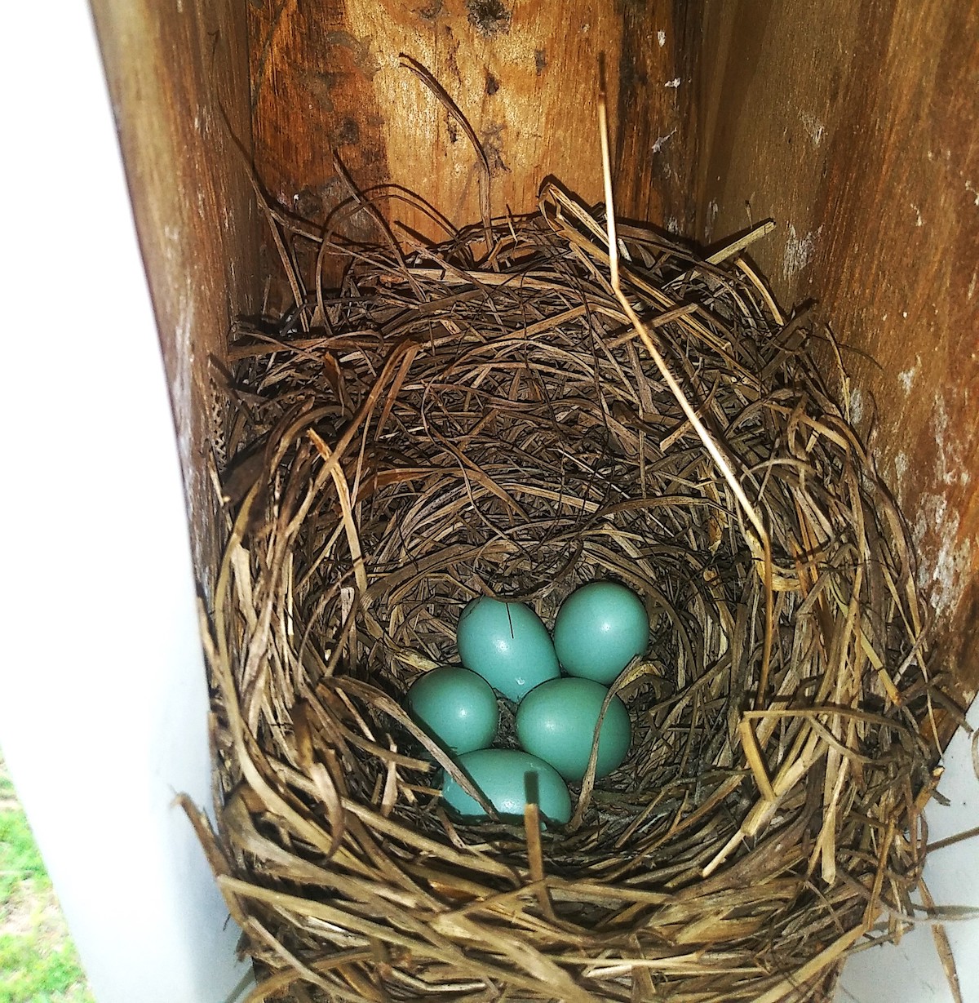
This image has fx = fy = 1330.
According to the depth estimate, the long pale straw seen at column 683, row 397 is 18 centimeters from the camera.
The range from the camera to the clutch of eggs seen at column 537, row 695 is 23 centimeters.
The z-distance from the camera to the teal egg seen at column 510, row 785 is 21 centimeters.
